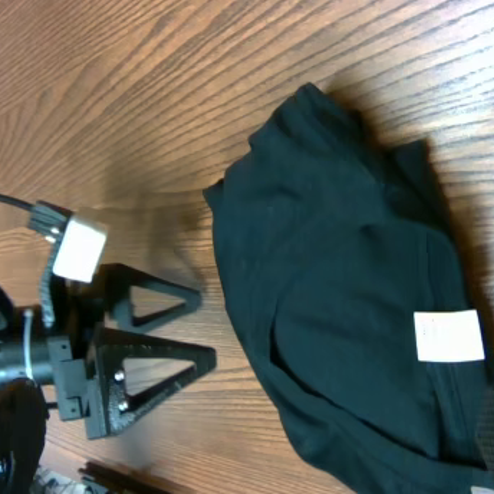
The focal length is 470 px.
What's the along-axis gap between the gripper tips and the black cloth seen at (338, 254), in cm?
Answer: 17.6 centimeters.
In the approach direction, what's the distance between the fingertips and the small white label seen at (448, 338), in cm?
Answer: 13.4 centimeters.
In this wrist-cam shot, is the small white label seen at (448, 338) right of the fingers? Reply YES or NO.
Answer: YES.
